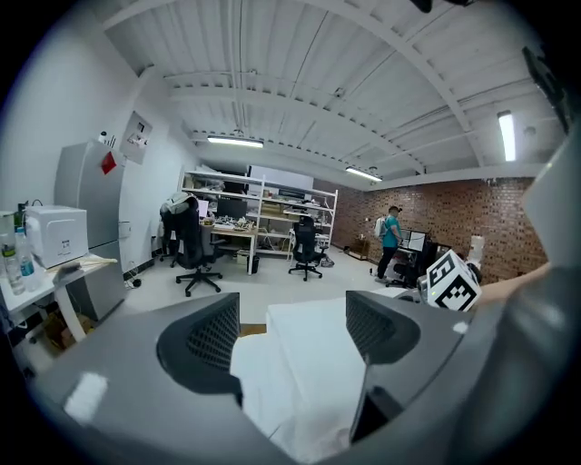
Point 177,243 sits 1.30 metres from the camera.
